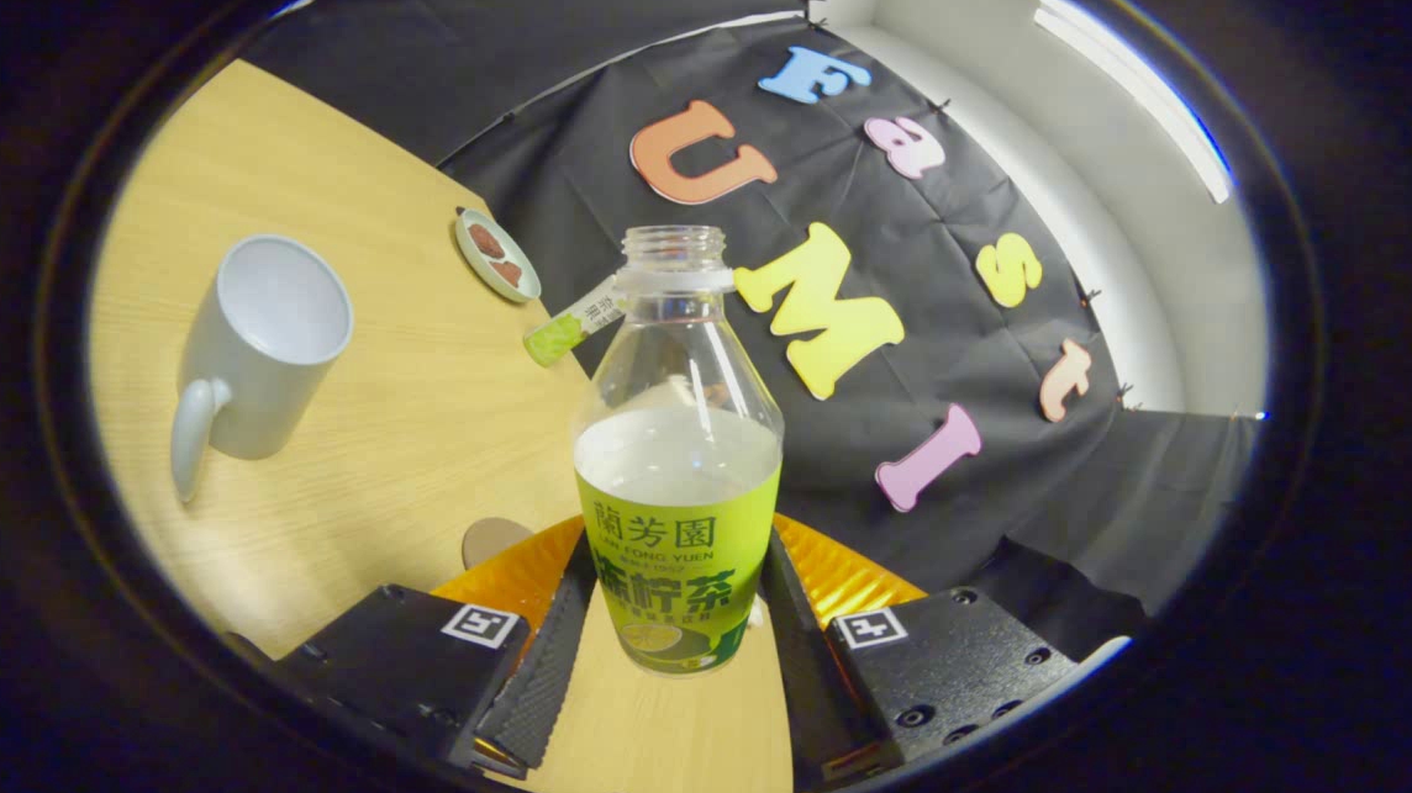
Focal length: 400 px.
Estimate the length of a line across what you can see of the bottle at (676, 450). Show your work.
True size ≈ 5.5 cm
Endpoints: (574, 450), (781, 450)
Size in the image = 781 - 574 = 207 px
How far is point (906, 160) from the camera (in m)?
0.770
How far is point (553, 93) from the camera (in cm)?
77.7
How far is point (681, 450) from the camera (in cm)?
9.3
